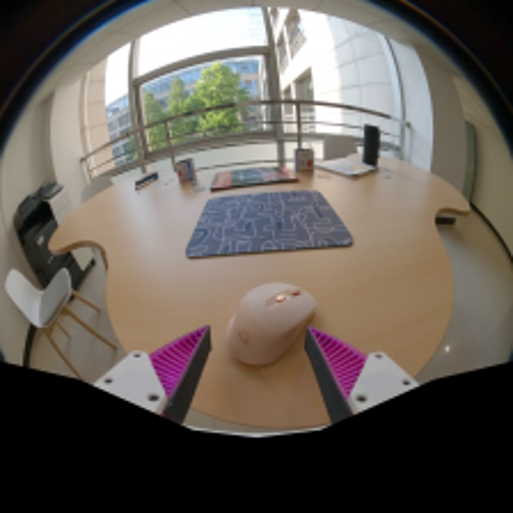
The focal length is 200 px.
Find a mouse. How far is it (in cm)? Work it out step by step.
Location: (269, 317)
Edge pixels: (240, 301), (291, 340)
Span in the image = √((291 - 240)² + (340 - 301)²) = 64 px
Real span ≈ 6.5 cm
Depth = focal length × real span / span in the image = 200 × 6.5 / 64 = 20.3 cm
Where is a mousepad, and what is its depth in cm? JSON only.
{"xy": [291, 221], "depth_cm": 39.5}
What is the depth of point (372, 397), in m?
0.056
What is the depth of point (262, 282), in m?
0.278
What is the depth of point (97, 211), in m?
0.656
